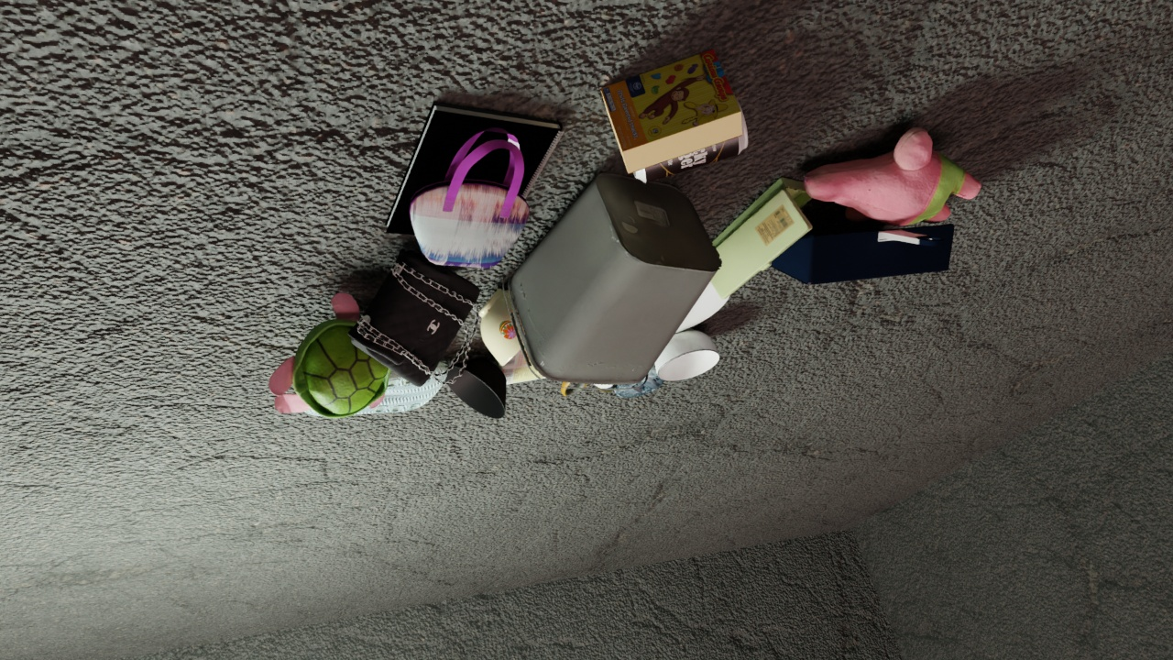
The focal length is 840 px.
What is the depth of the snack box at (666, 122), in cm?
88.9
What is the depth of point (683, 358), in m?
1.44
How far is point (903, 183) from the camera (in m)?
1.08
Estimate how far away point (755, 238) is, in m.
1.16
